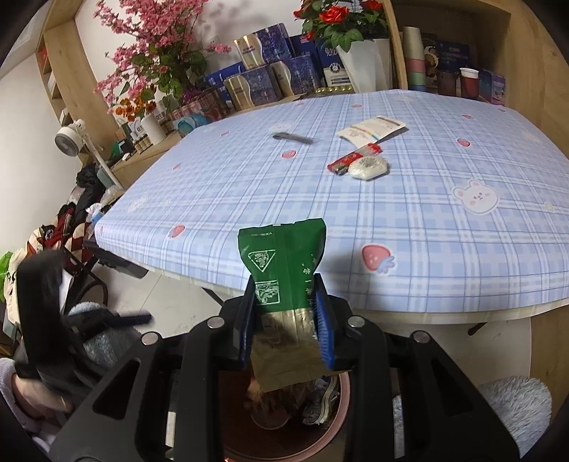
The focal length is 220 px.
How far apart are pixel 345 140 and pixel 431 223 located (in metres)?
0.21

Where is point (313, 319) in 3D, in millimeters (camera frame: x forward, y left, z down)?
(99, -14, 44)

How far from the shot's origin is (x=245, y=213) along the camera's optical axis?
26.4 cm

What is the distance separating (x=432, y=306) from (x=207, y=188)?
1.137 feet

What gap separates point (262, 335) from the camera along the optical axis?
97 mm

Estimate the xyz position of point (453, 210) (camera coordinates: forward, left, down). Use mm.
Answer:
(173, -171, -18)

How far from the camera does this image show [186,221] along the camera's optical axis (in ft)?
0.96

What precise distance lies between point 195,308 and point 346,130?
0.81m

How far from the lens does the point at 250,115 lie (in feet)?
2.04

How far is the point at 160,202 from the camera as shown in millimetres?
377

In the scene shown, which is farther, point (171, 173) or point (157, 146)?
point (157, 146)

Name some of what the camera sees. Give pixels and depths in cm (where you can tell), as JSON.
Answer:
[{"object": "worktop", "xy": [427, 227], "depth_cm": 17.3}, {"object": "upright green packet", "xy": [285, 262], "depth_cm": 11.0}, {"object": "brown bin", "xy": [341, 419]}]

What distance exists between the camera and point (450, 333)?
447mm

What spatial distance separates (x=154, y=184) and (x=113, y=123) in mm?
1782

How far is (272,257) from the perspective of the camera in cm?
11.3

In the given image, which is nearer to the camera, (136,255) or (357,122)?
(136,255)

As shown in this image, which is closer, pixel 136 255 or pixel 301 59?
pixel 136 255

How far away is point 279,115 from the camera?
0.53m
